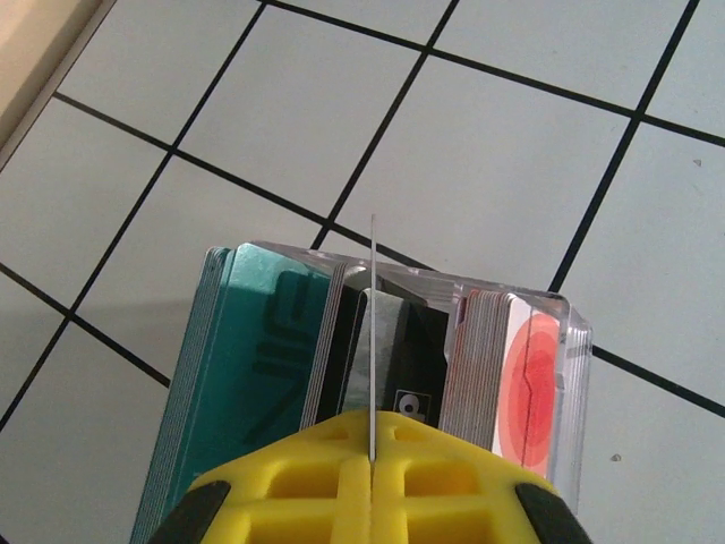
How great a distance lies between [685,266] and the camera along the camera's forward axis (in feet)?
0.561

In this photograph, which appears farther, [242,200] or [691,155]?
[242,200]

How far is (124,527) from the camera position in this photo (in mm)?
194

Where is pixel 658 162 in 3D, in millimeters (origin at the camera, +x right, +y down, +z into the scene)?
(123, -46, 183)

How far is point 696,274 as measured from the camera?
17.0 centimetres

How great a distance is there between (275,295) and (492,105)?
13.9 cm

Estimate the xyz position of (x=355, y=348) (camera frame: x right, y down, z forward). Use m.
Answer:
(-0.001, 0.021, 0.126)

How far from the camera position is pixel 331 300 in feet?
0.422

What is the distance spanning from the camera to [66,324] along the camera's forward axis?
0.740ft

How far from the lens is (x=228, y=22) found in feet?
0.823

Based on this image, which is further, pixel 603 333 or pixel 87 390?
pixel 87 390

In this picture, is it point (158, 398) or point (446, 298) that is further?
point (158, 398)

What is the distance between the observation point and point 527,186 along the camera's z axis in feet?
0.631

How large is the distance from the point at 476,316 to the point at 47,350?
21.6 centimetres

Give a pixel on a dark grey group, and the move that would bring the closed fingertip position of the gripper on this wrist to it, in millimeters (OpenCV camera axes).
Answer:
[397, 353], offset (10, -10, 43)

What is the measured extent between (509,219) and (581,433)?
88 millimetres

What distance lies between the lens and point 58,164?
0.253 m

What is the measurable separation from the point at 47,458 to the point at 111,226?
0.116 m

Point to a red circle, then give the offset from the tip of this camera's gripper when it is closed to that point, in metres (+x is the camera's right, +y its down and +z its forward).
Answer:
[526, 384], offset (0.047, -0.002, 0.036)

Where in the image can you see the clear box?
(571, 340)
